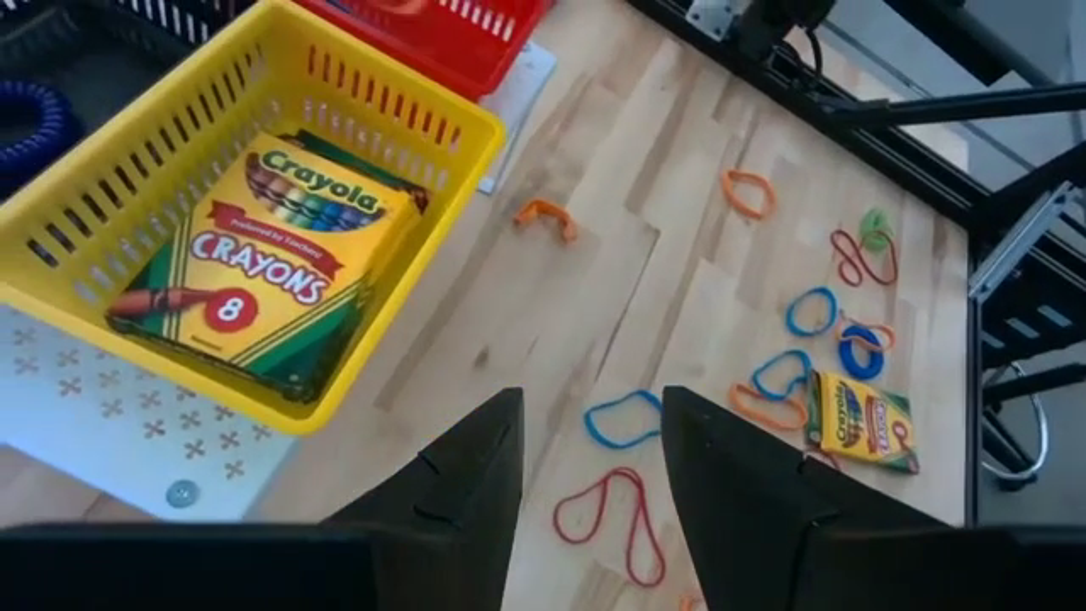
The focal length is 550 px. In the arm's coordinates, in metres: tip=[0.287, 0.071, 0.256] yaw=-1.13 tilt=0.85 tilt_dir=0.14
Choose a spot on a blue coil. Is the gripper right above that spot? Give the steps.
Blue coil: at (27, 155)
Spot straight below the gripper: (425, 521)
Error right in the image: about -0.182 m
Error up in the image: about 0.115 m
Image right, in the arm's axes = (cos(yaw), sin(yaw)) = (cos(-1.13), sin(-1.13)) = (0.427, -0.904)
Image up, in the arm's axes = (-sin(yaw), cos(yaw)) = (0.904, 0.427)
Move = error right * image right + error up * image up = -0.182 * (0.427, -0.904) + 0.115 * (0.904, 0.427) = (0.026, 0.214) m
Goal = tip + move = (0.287, 0.071) + (0.026, 0.214) = (0.313, 0.285) m
Length of the move = sqrt(0.026^2 + 0.214^2) = 0.216 m
Lined up (within 0.02 m)? 0.216 >= 0.02, so no
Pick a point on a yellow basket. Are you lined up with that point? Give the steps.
Yellow basket: at (280, 75)
Spot straight below the gripper: (425, 521)
Error right in the image: about -0.101 m
Error up in the image: about 0.168 m
Image right, in the arm's axes = (cos(yaw), sin(yaw)) = (cos(-1.13), sin(-1.13)) = (0.427, -0.904)
Image up, in the arm's axes = (-sin(yaw), cos(yaw)) = (0.904, 0.427)
Move = error right * image right + error up * image up = -0.101 * (0.427, -0.904) + 0.168 * (0.904, 0.427) = (0.109, 0.163) m
Goal = tip + move = (0.287, 0.071) + (0.109, 0.163) = (0.396, 0.234) m
Length of the move = sqrt(0.109^2 + 0.163^2) = 0.196 m
Lined up (within 0.02 m)? 0.196 >= 0.02, so no
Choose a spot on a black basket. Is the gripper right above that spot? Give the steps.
Black basket: at (92, 48)
Spot straight below the gripper: (425, 521)
Error right in the image: about -0.187 m
Error up in the image: about 0.187 m
Image right, in the arm's axes = (cos(yaw), sin(yaw)) = (cos(-1.13), sin(-1.13)) = (0.427, -0.904)
Image up, in the arm's axes = (-sin(yaw), cos(yaw)) = (0.904, 0.427)
Move = error right * image right + error up * image up = -0.187 * (0.427, -0.904) + 0.187 * (0.904, 0.427) = (0.089, 0.249) m
Goal = tip + move = (0.287, 0.071) + (0.089, 0.249) = (0.376, 0.320) m
Length of the move = sqrt(0.089^2 + 0.249^2) = 0.264 m
Lined up (within 0.02 m)? 0.264 >= 0.02, so no
